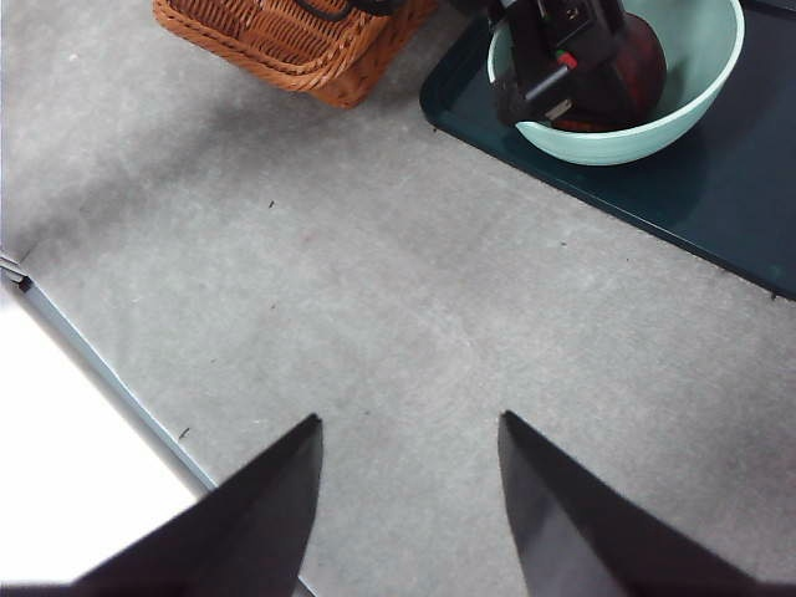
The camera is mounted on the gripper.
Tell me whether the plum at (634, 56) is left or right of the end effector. Right, no doubt.
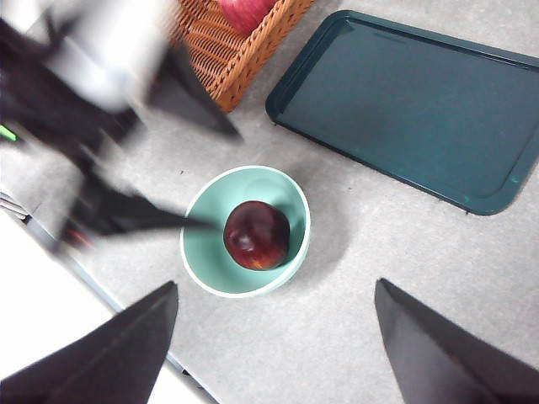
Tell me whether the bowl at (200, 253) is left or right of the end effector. Left, no doubt.
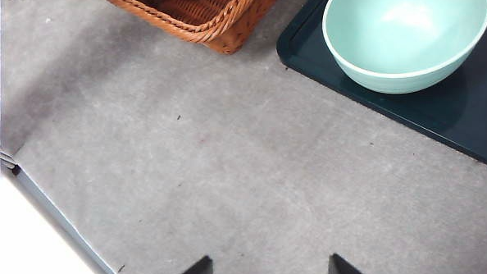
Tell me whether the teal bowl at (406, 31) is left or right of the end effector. Right, no doubt.
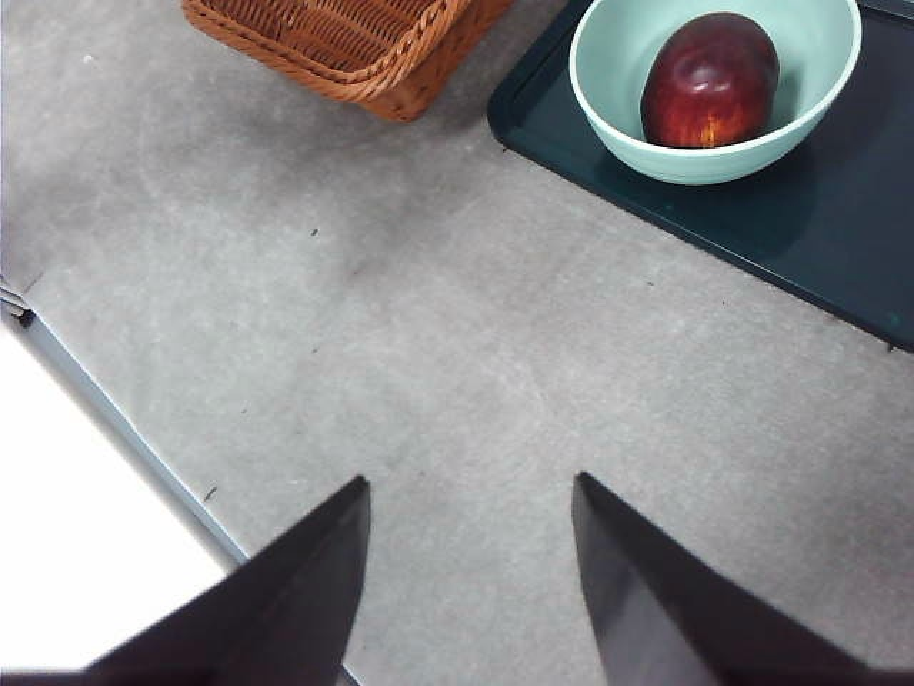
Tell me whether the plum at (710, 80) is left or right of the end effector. Right, no doubt.
